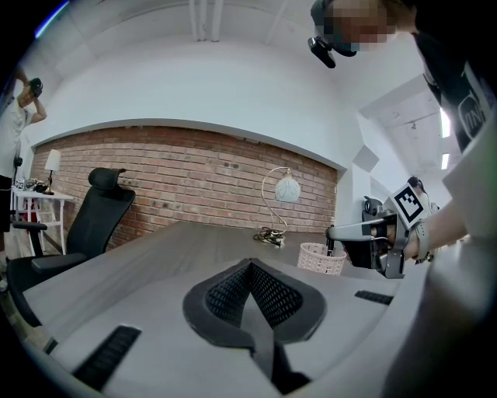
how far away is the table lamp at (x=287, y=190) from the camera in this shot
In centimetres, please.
56.1 centimeters

